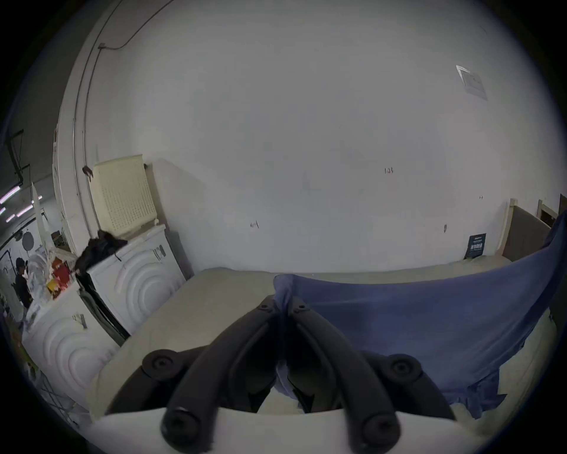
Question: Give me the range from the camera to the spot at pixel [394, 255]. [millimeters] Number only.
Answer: 692

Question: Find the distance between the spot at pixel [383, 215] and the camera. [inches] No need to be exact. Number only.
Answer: 25

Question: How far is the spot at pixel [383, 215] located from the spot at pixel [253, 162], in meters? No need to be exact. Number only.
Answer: 0.62

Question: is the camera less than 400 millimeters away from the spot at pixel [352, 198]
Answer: No.

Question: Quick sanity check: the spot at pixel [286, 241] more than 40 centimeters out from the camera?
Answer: Yes.

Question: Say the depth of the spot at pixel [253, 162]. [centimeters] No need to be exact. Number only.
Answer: 71

